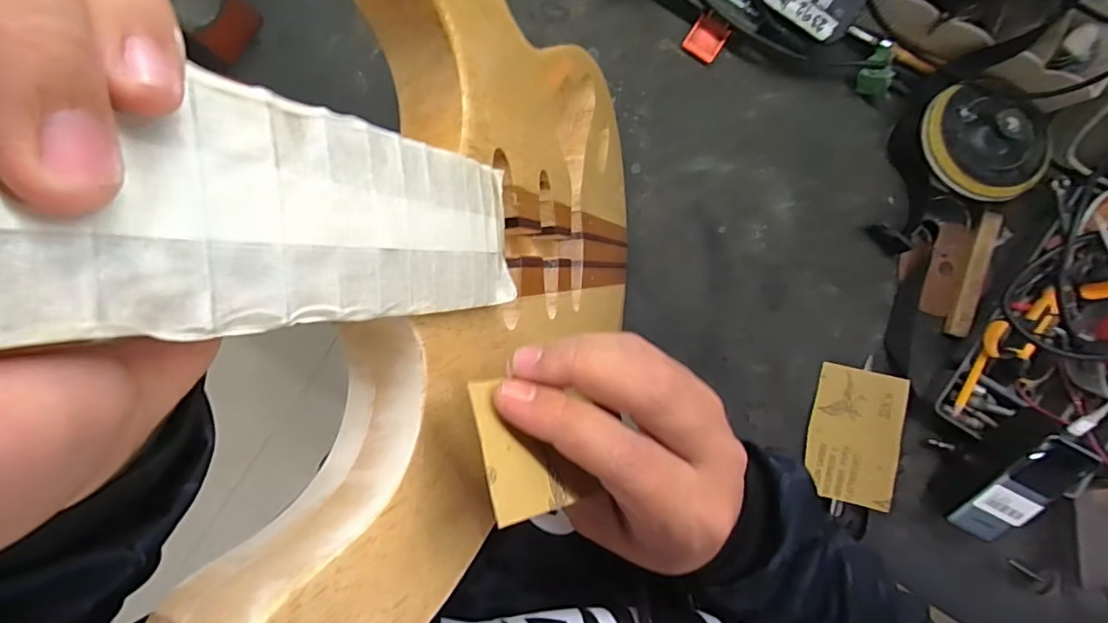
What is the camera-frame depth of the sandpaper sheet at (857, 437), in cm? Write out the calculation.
Edges: (866, 369), (842, 501)
True size across the line of sight ≈ 14.0 cm
Size in the image = √((866 - 842)² + (501 - 369)²) = 134 px
Focal length ≈ 520 px
Distance from the camera = focal length · true size / size in the image = 520 · 14.0 / 134 = 54.3 cm
